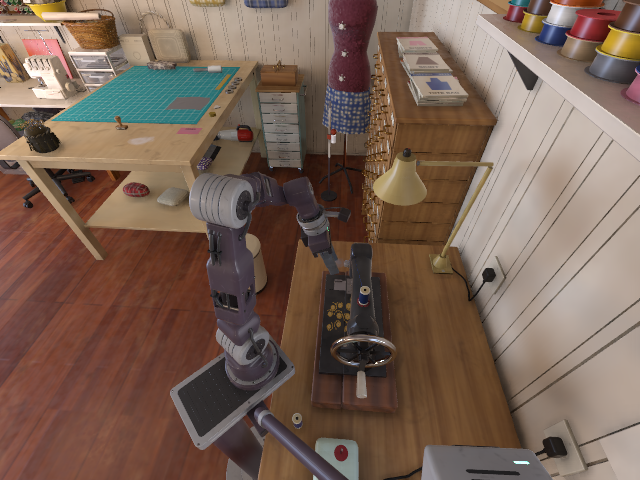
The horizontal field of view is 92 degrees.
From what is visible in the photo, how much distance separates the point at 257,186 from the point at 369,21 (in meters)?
2.009

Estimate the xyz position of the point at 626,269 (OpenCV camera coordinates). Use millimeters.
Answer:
(508, 49, 514)

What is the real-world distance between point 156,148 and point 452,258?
1566 mm

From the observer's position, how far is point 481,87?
109.6cm

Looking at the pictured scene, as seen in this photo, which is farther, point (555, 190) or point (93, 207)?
point (93, 207)

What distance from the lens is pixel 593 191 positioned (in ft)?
1.931

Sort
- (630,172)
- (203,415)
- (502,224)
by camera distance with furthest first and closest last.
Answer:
(502,224) → (203,415) → (630,172)

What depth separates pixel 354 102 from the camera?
2327 millimetres

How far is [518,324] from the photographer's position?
2.656 ft

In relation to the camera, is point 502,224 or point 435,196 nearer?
point 502,224

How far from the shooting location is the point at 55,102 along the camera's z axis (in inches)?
99.08

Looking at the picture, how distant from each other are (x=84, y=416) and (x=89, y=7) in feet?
9.941

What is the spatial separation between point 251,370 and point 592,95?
73.3 cm

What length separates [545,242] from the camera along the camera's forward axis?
0.719 metres

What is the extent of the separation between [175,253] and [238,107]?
1.584 metres

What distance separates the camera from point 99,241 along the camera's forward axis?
2445 mm

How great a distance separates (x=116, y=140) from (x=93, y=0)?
1713mm

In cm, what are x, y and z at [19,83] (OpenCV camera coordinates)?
(-274.2, -142.8, 283.1)

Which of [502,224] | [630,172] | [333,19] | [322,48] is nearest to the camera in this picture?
[630,172]

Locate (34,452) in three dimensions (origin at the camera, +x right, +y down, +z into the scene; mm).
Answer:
(-1352, 1007, 1470)

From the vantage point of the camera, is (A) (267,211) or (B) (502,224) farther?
(A) (267,211)

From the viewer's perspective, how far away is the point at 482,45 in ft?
3.622

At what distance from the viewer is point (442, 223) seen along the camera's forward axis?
4.255 feet
